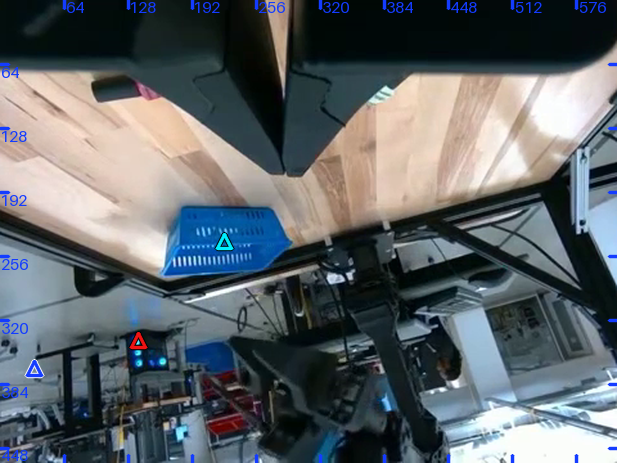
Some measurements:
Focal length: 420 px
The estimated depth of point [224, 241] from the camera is 52cm.
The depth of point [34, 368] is 503cm.
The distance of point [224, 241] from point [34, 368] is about 574cm.
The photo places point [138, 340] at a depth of 475cm.
